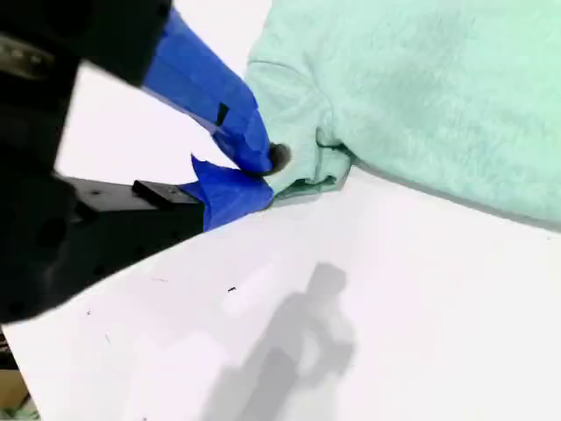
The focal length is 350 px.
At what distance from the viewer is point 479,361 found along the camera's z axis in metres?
0.135

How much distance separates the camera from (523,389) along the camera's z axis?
0.127 meters

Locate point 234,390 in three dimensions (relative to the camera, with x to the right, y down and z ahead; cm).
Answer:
(-2.4, 8.8, 17.2)

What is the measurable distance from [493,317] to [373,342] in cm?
4.9

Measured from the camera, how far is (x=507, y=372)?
131mm

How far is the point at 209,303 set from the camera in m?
0.189

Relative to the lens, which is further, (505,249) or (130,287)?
(130,287)

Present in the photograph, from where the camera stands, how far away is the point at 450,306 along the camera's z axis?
0.144m

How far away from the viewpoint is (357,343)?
0.505 feet

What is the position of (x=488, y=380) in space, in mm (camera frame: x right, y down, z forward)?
(80, 64, 133)

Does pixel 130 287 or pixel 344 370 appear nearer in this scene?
pixel 344 370

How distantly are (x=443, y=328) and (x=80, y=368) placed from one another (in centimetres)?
21.8

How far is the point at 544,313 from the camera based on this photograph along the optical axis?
13.0 centimetres

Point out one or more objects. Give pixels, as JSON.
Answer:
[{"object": "tshirt", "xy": [421, 97]}]

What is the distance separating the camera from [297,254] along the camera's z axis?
17.5 cm

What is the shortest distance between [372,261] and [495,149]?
6.9 centimetres

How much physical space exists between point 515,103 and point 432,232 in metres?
0.060
